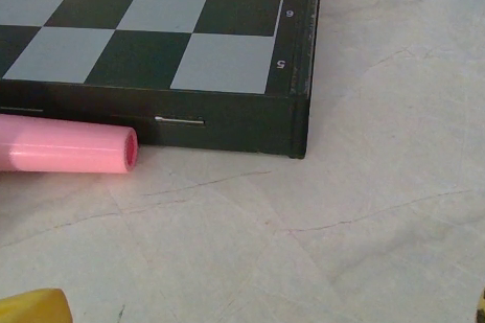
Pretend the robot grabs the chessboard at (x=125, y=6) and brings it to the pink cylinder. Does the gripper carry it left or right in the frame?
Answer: left
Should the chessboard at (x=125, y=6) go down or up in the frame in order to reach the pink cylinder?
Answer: down
